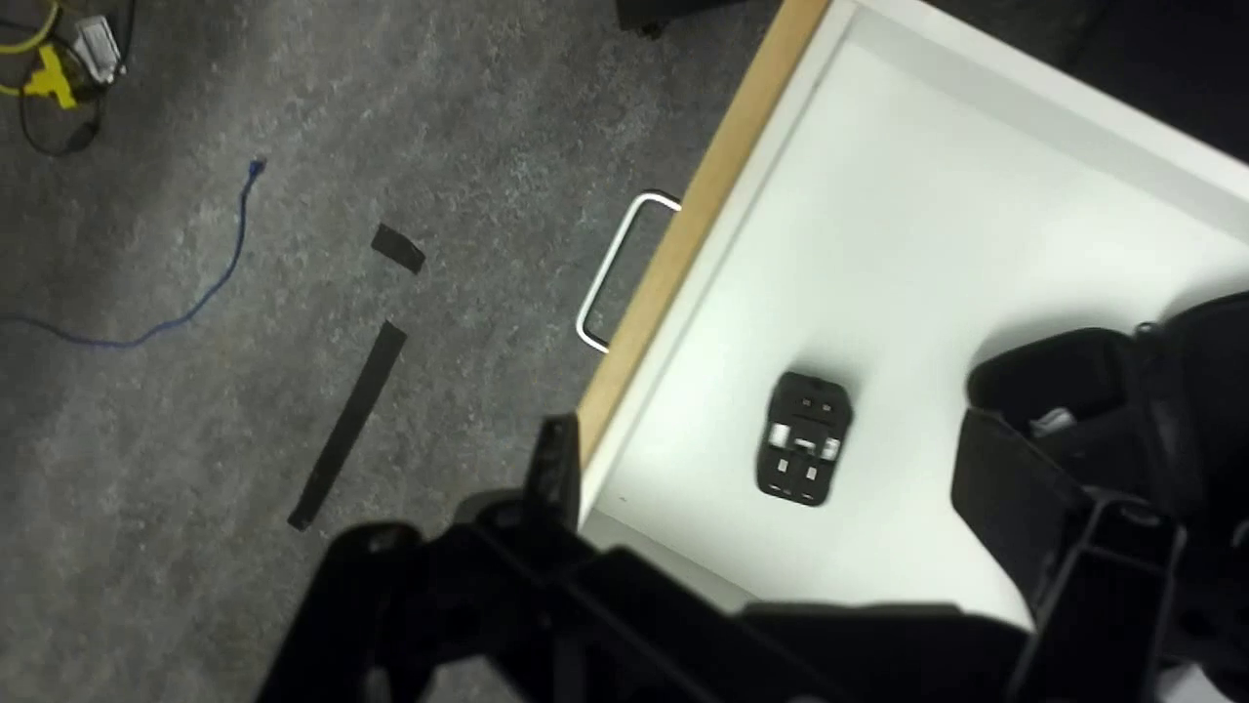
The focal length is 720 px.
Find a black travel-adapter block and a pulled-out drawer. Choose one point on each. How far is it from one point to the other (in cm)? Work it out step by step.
Black travel-adapter block: at (804, 439), depth ≈ 46.4 cm
Pulled-out drawer: at (908, 195), depth ≈ 45.2 cm
Difference in the image plane ≈ 16.8 cm
Depth difference = 46.4 - 45.2 = 1.2 cm
Straight-line distance = √(difference in the image plane² + depth difference²) = √(16.8² + 1.2²) = 16.8 cm
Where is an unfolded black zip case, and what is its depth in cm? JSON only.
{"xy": [1053, 370], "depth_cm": 44.7}
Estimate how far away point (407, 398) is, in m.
1.385
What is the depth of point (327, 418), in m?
1.428
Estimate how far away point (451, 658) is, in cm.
11.6
